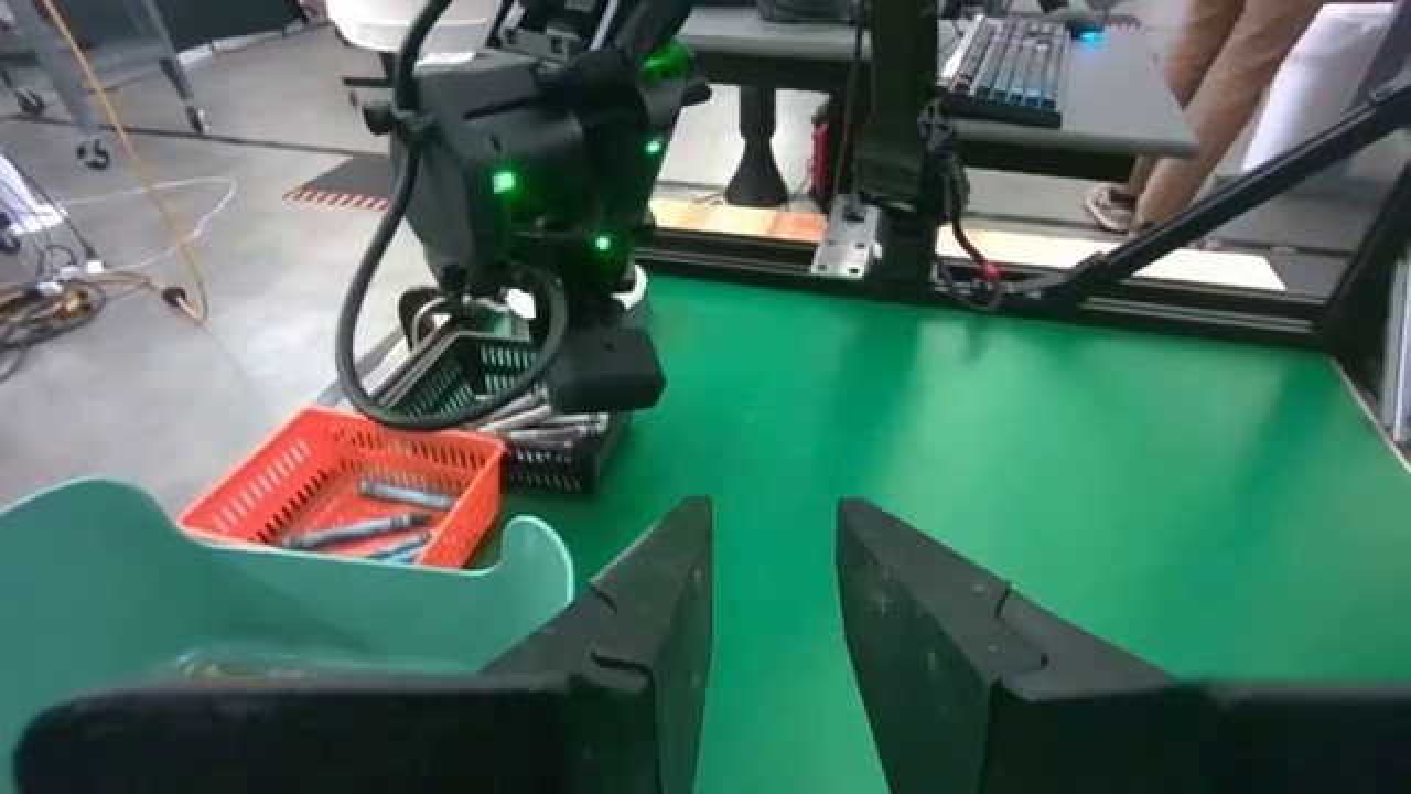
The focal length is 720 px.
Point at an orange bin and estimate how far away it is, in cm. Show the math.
Position in the image: (287, 495)
Endpoints: (235, 471), (498, 499)
Size in the image = sqrt((498 - 235)^2 + (499 - 471)^2) = 264 px
Actual size: about 15.7 cm
Distance from the camera = focal length * actual size / size in the image = 720 * 15.7 / 264 = 42.8 cm
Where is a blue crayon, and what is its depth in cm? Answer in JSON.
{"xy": [384, 492], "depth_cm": 47.3}
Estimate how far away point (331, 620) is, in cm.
37.1
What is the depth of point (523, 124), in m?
0.285
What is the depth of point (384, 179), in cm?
312.4
